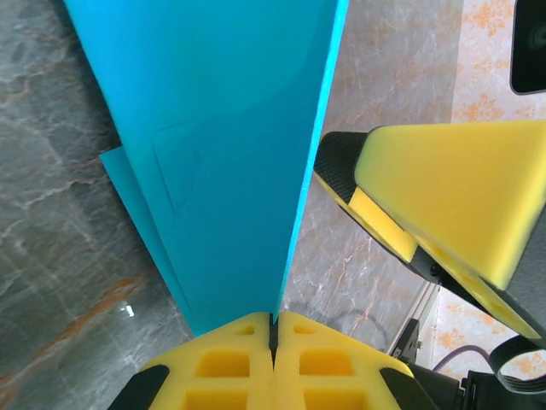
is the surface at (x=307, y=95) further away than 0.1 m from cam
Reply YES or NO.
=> NO.
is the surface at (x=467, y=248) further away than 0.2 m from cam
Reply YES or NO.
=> NO.
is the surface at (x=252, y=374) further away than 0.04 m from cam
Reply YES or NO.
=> YES.
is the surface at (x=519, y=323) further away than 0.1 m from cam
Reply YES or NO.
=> NO.
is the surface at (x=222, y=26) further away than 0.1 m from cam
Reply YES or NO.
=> NO.
